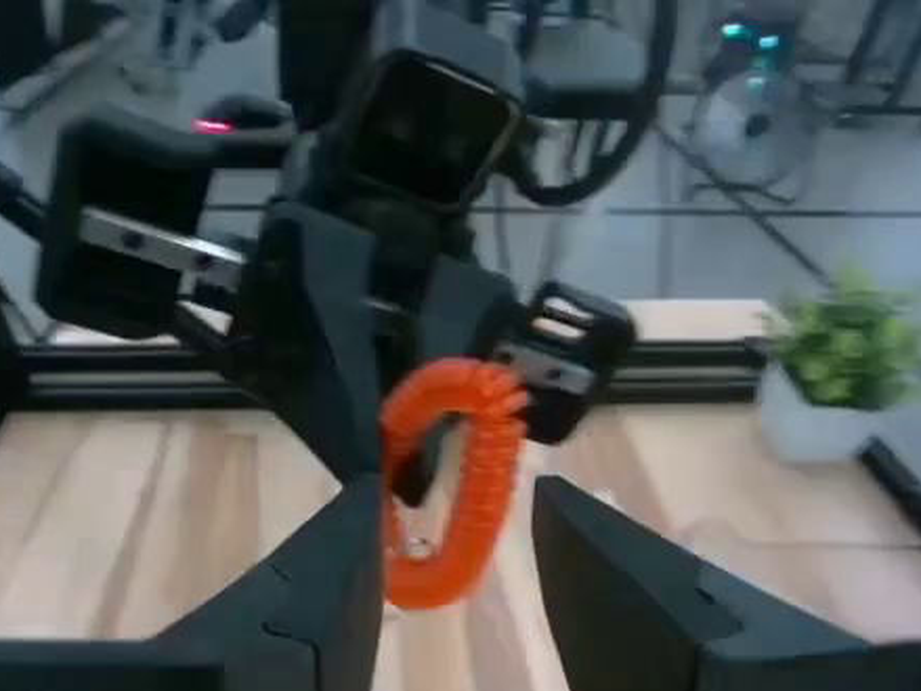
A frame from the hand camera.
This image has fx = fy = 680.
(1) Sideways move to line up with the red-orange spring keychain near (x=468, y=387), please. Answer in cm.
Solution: 0.4 cm to the right
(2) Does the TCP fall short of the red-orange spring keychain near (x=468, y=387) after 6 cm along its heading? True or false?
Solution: false
